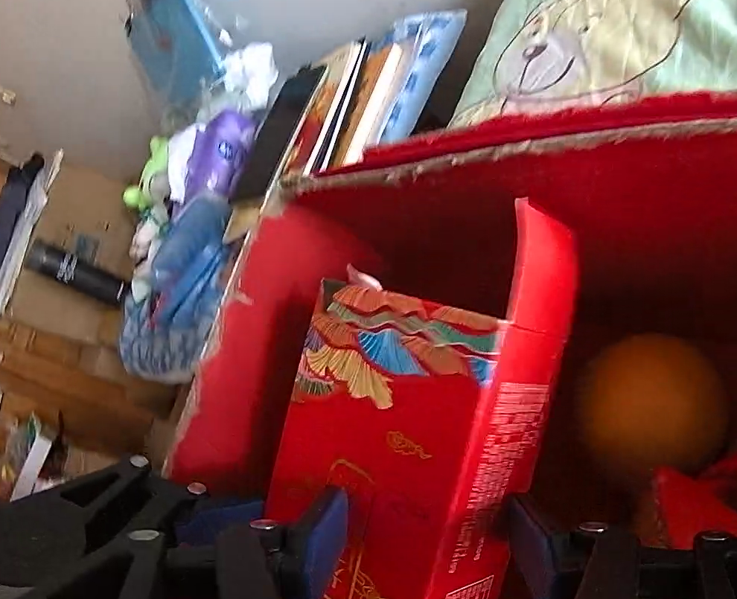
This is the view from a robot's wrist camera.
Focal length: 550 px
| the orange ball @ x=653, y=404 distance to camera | 0.147 m |
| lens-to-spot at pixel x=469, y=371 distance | 0.119 m |
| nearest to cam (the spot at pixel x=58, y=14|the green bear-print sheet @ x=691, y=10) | the green bear-print sheet @ x=691, y=10 |
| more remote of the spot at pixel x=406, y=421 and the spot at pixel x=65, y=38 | the spot at pixel x=65, y=38 |
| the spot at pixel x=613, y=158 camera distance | 0.118 m |
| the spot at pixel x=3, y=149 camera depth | 1.820 m |
